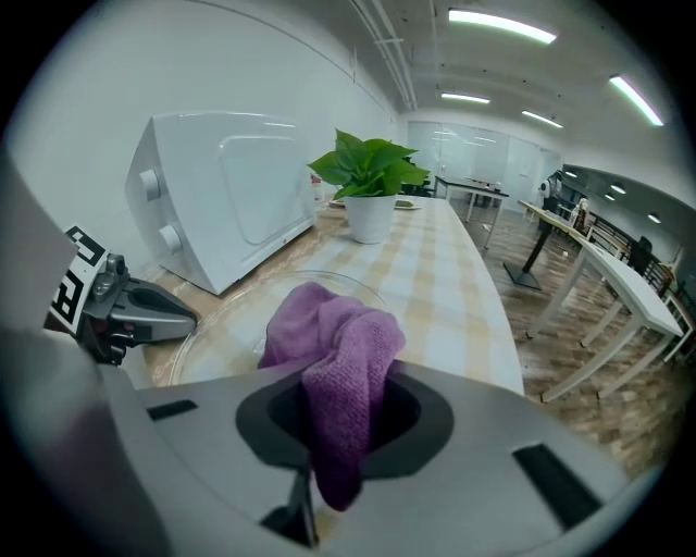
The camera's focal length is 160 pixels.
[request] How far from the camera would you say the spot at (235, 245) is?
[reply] 21.4 cm
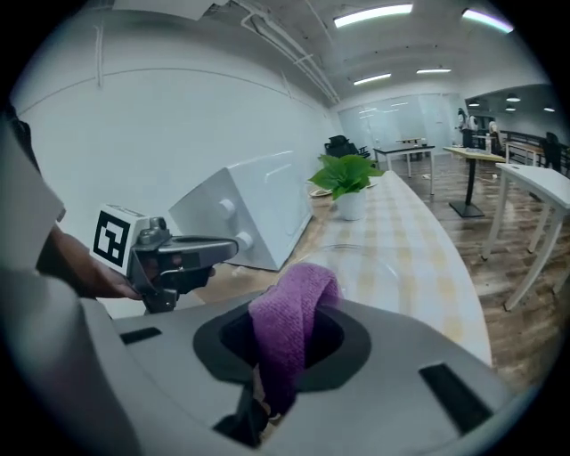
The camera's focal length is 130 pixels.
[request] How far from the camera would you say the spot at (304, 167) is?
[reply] 206.9 cm
